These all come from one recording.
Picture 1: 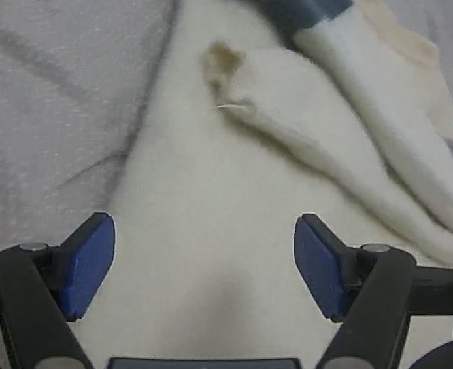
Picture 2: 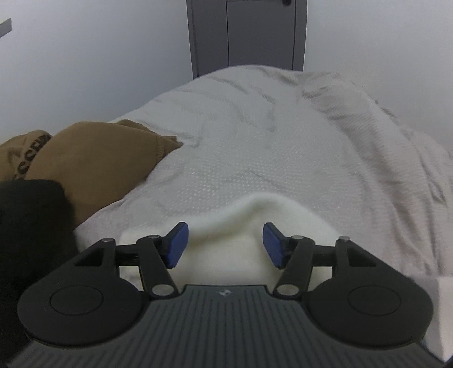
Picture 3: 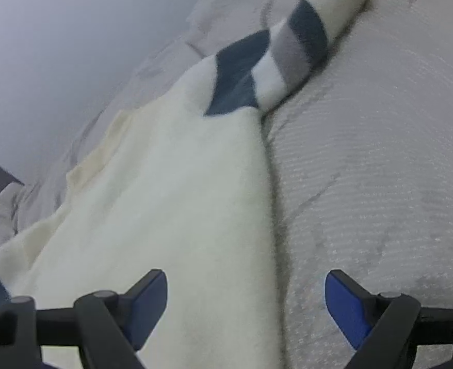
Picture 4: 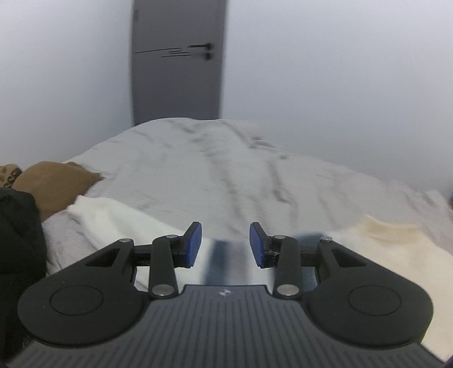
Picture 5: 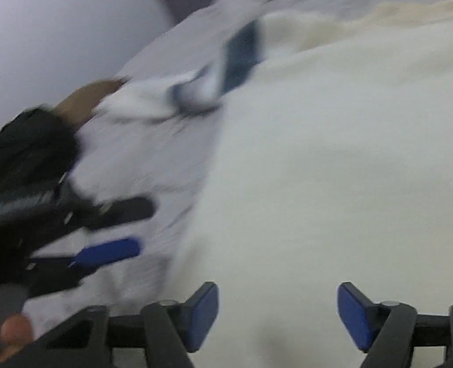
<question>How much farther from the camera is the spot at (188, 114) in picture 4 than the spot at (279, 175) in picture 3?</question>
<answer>129.3 centimeters</answer>
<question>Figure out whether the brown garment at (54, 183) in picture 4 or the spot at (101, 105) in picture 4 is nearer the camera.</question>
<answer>the brown garment at (54, 183) in picture 4</answer>
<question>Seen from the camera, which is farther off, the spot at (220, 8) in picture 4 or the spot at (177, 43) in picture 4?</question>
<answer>the spot at (177, 43) in picture 4</answer>
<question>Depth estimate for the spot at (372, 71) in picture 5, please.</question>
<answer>33.8 centimeters</answer>
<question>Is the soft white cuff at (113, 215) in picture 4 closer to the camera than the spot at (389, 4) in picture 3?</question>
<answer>no</answer>
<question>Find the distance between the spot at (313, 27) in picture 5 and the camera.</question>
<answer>44.7 centimeters</answer>
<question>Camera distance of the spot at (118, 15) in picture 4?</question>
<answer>126.9 centimeters</answer>
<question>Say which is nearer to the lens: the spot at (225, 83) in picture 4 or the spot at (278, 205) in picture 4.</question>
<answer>the spot at (278, 205) in picture 4</answer>
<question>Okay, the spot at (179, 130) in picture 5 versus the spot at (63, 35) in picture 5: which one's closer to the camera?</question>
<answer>the spot at (179, 130) in picture 5</answer>
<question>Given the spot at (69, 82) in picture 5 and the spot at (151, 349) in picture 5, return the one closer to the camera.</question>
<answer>the spot at (151, 349) in picture 5</answer>
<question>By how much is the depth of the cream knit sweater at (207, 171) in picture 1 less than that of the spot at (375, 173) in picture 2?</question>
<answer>4.9 centimeters</answer>
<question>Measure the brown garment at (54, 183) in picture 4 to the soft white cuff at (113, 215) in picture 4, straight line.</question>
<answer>19.2 centimeters</answer>
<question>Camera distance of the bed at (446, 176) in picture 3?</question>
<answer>21.5 centimeters</answer>
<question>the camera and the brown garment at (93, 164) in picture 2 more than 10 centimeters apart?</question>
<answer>yes</answer>
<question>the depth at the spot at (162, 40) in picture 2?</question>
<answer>134.9 centimeters</answer>
